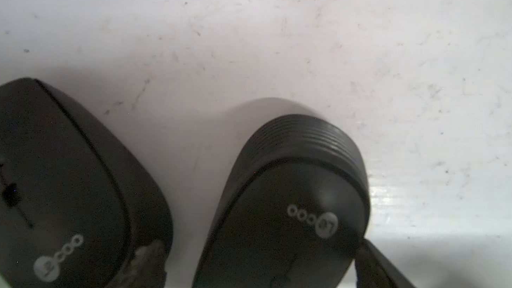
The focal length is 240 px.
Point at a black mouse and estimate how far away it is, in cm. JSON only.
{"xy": [290, 223], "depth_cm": 8.6}
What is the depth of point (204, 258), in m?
0.089
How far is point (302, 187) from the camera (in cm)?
8.5
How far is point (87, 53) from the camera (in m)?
0.107
